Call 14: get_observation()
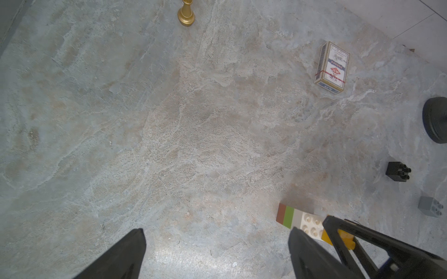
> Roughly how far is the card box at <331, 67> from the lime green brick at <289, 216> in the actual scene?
Straight-line distance, the card box at <331, 67> to the lime green brick at <289, 216>: 11.3 inches.
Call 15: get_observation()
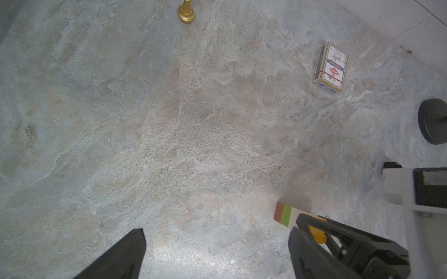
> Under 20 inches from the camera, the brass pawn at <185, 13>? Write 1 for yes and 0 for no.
1
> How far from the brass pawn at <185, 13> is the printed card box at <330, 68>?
distance from the printed card box at <330, 68> to the brass pawn at <185, 13> is roughly 11.6 inches
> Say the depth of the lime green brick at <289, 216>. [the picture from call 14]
The range from the camera to the lime green brick at <289, 216> is 9.8 inches.
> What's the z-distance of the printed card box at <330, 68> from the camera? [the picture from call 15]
Seen from the camera, the printed card box at <330, 68> lies at a depth of 12.5 inches.
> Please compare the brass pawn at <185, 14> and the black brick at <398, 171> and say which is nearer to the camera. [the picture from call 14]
Of the brass pawn at <185, 14> and the black brick at <398, 171>, nearest the camera position is the brass pawn.
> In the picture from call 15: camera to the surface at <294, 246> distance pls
The distance from the camera to the surface at <294, 246> comes out to 3.4 inches.
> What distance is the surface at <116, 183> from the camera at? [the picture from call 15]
The surface at <116, 183> appears at a camera distance of 8.9 inches.
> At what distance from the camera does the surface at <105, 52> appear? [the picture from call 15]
The range from the camera to the surface at <105, 52> is 9.3 inches.
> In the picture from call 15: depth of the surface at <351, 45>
The surface at <351, 45> appears at a camera distance of 14.2 inches.
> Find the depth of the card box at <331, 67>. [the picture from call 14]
The distance between the lens and the card box at <331, 67> is 12.4 inches.
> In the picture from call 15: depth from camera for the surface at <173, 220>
The distance from the camera to the surface at <173, 220> comes out to 9.4 inches.
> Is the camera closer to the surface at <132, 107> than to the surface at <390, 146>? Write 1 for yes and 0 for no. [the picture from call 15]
1
